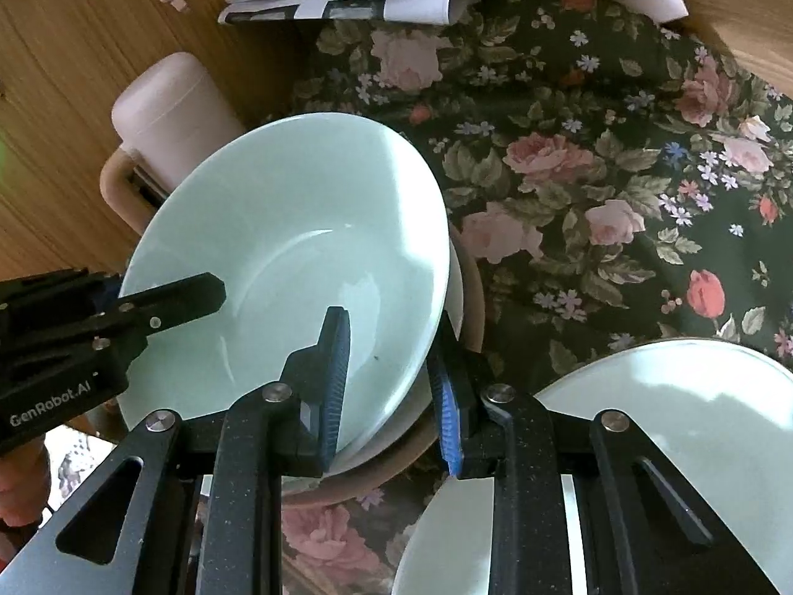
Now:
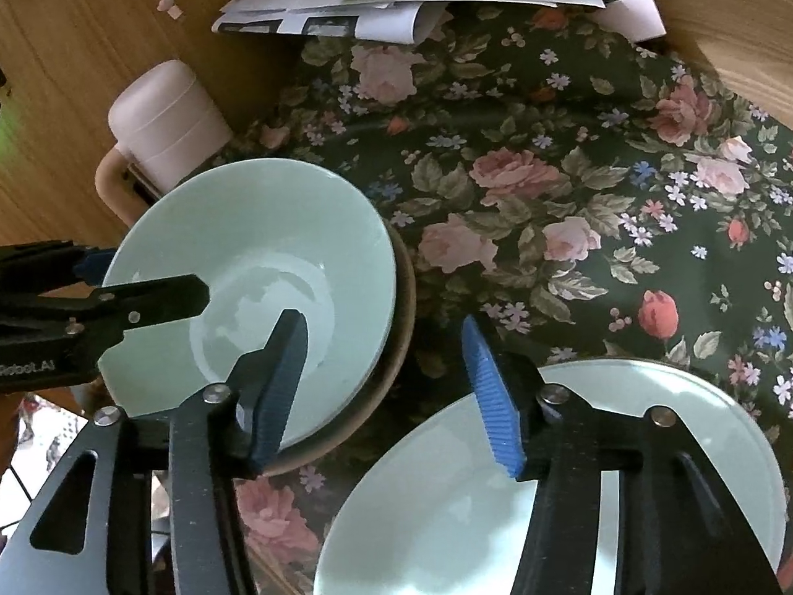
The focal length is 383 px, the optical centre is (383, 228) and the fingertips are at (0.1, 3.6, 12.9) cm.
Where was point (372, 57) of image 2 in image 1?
[394, 43]
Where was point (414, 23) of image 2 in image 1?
[449, 1]
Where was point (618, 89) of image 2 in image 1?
[646, 71]
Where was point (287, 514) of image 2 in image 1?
[343, 534]
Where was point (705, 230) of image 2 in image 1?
[738, 208]
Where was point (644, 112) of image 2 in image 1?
[670, 93]
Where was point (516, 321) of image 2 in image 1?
[571, 309]
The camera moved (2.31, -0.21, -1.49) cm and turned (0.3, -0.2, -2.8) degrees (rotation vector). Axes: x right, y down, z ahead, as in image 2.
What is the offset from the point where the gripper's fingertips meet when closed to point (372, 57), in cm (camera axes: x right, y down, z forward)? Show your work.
In image 1: (394, 43)
Lens distortion: too large to triangulate
Depth by eye ≈ 26.9 cm
Right of the camera ≈ -0.8 cm
Down from the camera ≈ -12.9 cm
Offset = (right, down, depth) - fingertips = (-0.8, -12.9, 26.9) - (0.1, 3.6, 12.9) = (-0.9, -16.5, 14.0) cm
If I closed now, would that point be between the fingertips? no
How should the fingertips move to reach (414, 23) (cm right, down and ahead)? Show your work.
In image 1: (449, 1)
Lens distortion: too large to triangulate
Depth by eye ≈ 19.1 cm
Right of the camera ≈ 1.8 cm
Down from the camera ≈ -11.4 cm
Offset = (right, down, depth) - fingertips = (1.8, -11.4, 19.1) - (0.1, 3.6, 12.9) = (1.7, -15.0, 6.2) cm
If I closed now, would that point be between the fingertips? no
